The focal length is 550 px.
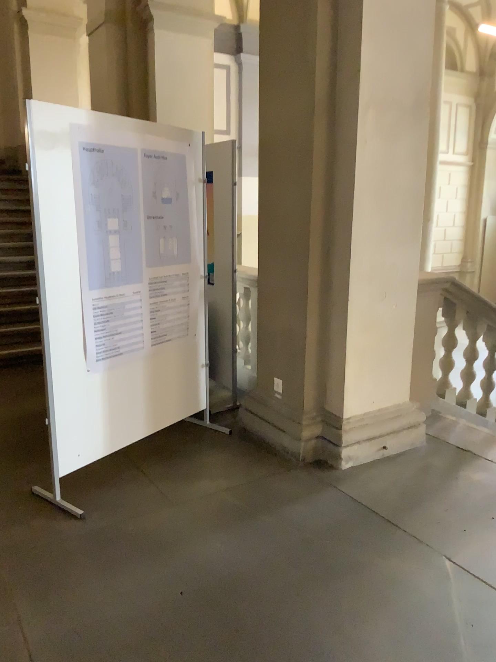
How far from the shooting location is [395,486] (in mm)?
2979

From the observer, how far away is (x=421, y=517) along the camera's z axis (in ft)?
8.79

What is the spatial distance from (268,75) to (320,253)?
1.13m

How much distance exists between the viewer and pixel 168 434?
3590 mm

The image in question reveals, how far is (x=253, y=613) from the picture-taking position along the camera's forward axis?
2.04 meters

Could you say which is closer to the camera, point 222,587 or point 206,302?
point 222,587

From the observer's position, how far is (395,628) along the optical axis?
1.97m

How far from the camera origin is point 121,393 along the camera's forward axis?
122 inches

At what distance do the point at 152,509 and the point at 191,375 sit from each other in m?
1.05

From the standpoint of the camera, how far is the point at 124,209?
2.94 meters

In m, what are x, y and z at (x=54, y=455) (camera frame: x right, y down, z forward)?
(-0.98, 0.63, 2.75)

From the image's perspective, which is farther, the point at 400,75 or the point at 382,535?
the point at 400,75

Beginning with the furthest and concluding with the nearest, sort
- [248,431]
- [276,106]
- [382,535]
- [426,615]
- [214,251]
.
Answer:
[214,251]
[248,431]
[276,106]
[382,535]
[426,615]

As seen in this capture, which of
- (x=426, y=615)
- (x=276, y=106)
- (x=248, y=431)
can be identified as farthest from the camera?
(x=248, y=431)

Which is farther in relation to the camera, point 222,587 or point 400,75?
point 400,75

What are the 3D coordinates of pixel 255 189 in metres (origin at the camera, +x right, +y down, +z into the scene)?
(0.04, -0.91, 3.56)

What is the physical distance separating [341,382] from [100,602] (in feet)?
5.69

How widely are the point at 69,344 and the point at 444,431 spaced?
97.5 inches

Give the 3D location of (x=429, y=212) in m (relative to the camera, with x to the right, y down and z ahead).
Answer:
(1.10, -0.71, 3.34)

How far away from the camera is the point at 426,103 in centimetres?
315

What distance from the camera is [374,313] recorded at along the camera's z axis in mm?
3229

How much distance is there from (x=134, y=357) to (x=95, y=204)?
2.90 feet

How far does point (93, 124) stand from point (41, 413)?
7.22 feet
